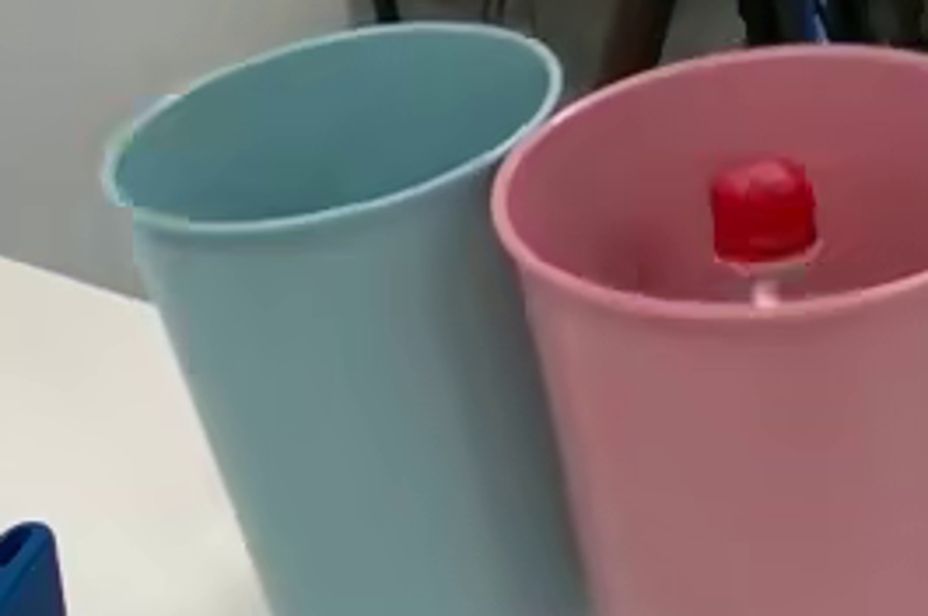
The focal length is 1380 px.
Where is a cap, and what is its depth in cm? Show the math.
Pixel: (761, 208)
Endpoints: (711, 220), (812, 211)
Apparent size = √((812 − 711)² + (220 − 211)²) = 101 px
True size ≈ 3.0 cm
Depth = focal length × true size / apparent size = 1380 × 3.0 / 101 = 41.0 cm
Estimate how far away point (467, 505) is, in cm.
47.5
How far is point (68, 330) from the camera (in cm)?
82.7
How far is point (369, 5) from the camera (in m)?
2.107
